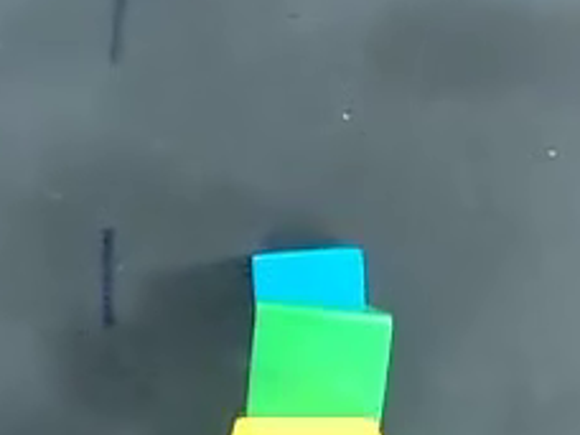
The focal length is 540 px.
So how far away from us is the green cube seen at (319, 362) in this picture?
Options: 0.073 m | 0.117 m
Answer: 0.117 m
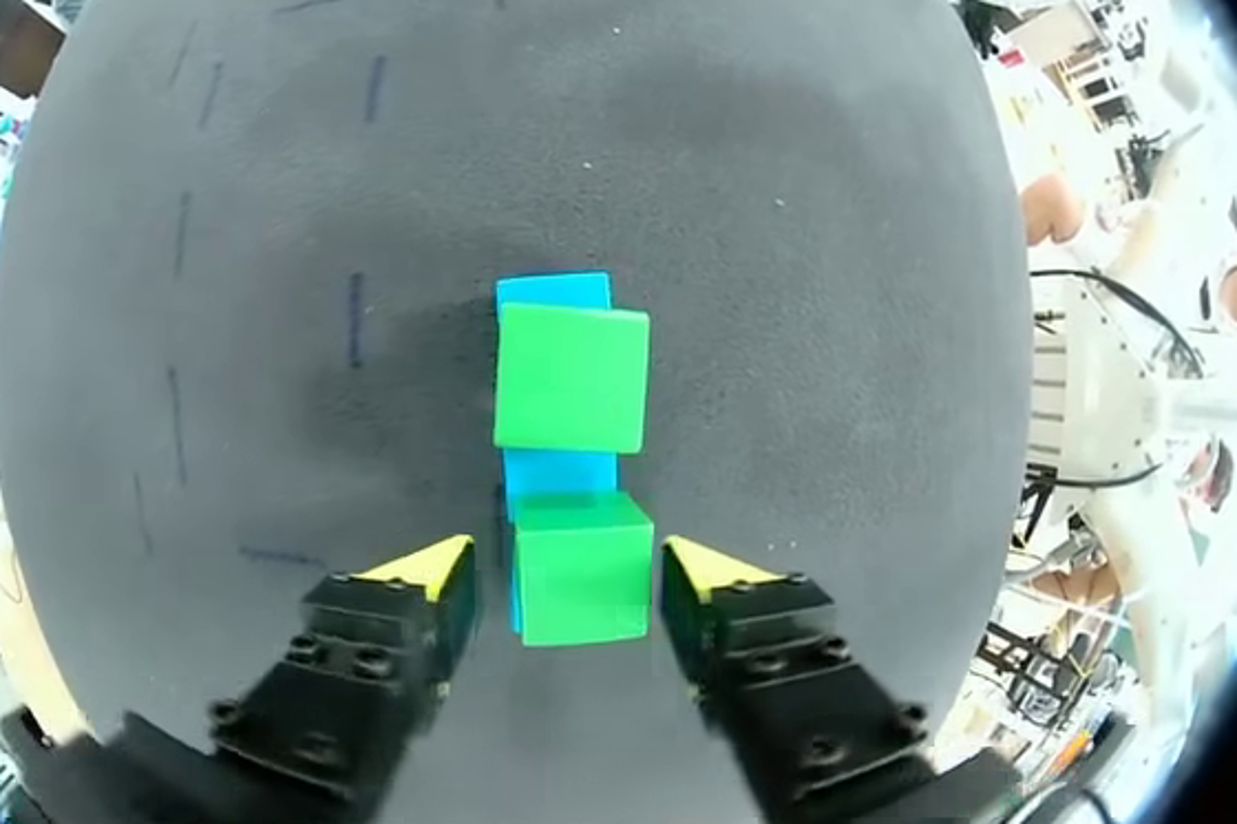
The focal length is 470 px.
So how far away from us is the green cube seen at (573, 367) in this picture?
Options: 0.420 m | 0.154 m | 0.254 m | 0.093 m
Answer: 0.093 m
